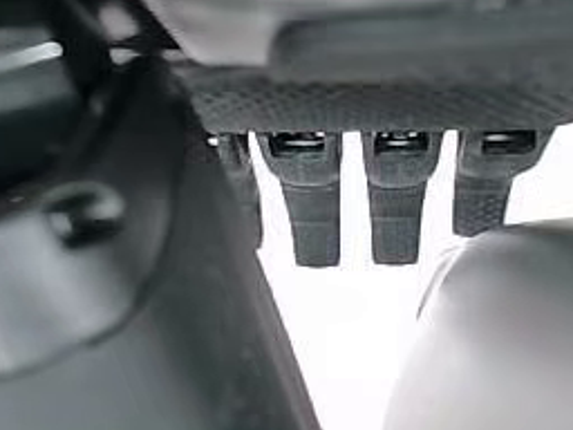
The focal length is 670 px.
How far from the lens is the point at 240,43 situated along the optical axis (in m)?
0.069

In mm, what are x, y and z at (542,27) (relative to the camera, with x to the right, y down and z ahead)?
(24, -17, 65)

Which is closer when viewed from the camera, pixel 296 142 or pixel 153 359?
pixel 153 359

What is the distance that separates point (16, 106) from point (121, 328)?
20 millimetres

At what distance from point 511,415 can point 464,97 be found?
4.1cm

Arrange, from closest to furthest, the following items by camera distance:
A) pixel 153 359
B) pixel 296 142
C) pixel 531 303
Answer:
pixel 153 359, pixel 531 303, pixel 296 142

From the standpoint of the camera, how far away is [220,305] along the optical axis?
0.060m

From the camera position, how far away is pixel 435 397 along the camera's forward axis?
0.301 feet

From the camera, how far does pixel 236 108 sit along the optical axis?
9.6cm

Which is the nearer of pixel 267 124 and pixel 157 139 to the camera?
pixel 157 139

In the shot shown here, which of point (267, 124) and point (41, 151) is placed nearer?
point (41, 151)

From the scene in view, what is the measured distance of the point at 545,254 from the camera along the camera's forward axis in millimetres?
95

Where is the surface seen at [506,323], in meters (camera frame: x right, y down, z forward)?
(0.030, 0.015, 0.088)

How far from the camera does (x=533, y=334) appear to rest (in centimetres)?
8.3

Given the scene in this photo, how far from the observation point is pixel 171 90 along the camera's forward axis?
67 mm

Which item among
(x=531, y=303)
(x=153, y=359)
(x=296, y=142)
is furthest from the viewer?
(x=296, y=142)

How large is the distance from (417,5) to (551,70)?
0.021m

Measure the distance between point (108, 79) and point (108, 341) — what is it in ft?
0.077

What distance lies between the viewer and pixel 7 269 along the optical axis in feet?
0.167

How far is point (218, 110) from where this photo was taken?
96 mm

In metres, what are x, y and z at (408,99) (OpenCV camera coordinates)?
(0.016, -0.015, 0.090)

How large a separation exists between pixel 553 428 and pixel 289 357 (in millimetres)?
31
